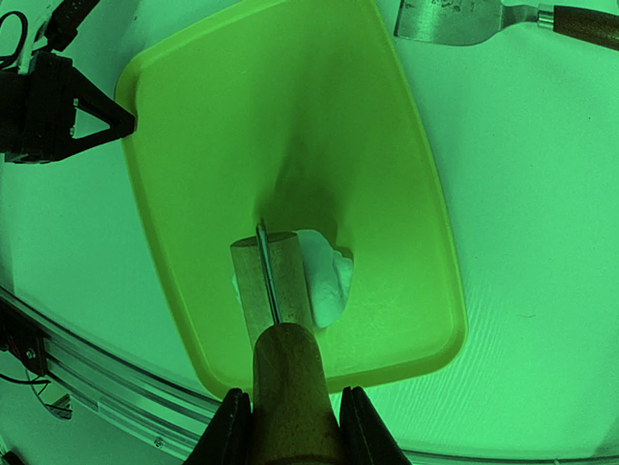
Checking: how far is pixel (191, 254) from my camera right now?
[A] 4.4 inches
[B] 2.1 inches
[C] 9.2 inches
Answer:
[C] 9.2 inches
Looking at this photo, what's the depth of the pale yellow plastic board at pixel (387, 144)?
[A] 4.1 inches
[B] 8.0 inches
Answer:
[B] 8.0 inches
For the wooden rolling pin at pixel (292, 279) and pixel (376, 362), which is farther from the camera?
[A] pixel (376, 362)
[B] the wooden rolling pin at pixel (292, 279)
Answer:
[A] pixel (376, 362)
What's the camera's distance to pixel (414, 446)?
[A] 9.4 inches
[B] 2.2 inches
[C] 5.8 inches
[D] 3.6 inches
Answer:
[A] 9.4 inches
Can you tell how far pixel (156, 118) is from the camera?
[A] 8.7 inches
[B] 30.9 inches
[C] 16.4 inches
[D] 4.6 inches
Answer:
[A] 8.7 inches
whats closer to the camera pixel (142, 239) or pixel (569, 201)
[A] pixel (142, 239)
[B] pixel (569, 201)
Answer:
[B] pixel (569, 201)
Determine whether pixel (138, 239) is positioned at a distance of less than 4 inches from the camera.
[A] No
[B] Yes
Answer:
[A] No
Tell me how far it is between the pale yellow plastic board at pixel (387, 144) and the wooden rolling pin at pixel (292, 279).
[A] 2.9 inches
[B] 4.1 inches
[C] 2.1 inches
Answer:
[B] 4.1 inches
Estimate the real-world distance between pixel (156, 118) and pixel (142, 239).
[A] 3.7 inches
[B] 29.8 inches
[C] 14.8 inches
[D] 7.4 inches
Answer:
[A] 3.7 inches
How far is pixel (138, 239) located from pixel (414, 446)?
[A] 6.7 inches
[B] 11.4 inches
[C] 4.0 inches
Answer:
[B] 11.4 inches
